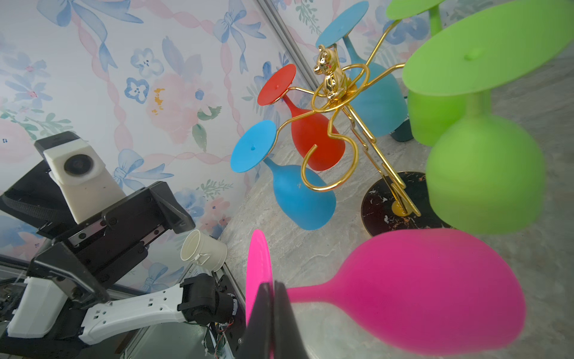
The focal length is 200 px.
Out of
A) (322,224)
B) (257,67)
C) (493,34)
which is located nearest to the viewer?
(493,34)

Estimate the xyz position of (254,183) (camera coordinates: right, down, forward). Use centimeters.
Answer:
(-7.2, 1.6, 84.7)

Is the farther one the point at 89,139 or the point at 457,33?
the point at 89,139

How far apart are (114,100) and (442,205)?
70.8 centimetres

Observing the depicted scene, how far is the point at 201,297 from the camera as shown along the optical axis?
17.12 inches

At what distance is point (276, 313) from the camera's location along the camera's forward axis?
0.07 m

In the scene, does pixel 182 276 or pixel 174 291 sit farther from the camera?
pixel 182 276

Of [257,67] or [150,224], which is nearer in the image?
[150,224]

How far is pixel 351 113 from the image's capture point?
23.1 centimetres

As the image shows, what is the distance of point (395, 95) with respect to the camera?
0.948 ft

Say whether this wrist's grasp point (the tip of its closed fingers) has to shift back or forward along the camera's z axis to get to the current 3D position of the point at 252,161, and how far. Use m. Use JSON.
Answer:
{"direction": "forward", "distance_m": 0.148}

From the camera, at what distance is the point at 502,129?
0.15 m

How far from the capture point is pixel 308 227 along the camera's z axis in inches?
12.97

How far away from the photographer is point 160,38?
1.818ft

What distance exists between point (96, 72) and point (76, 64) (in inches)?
1.46

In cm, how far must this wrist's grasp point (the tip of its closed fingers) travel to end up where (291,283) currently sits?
41.5

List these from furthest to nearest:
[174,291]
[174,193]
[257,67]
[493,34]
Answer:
[257,67] > [174,193] > [174,291] > [493,34]

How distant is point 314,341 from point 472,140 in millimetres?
389

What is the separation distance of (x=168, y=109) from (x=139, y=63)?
12.4 cm

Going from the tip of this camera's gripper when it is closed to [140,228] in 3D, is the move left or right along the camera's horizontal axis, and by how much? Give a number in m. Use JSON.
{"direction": "left", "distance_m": 0.157}

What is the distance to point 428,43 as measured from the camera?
0.15 meters

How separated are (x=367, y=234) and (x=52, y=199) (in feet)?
1.62

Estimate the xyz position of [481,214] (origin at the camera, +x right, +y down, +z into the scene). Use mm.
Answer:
(190, 29, 181)

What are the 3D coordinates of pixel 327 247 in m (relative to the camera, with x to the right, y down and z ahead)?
(0.127, 0.144, 0.455)

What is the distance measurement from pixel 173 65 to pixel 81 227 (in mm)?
526

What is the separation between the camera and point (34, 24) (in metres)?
0.43

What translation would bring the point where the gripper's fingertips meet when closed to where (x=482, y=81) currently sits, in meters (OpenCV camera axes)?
(0.119, -0.102, 0.017)
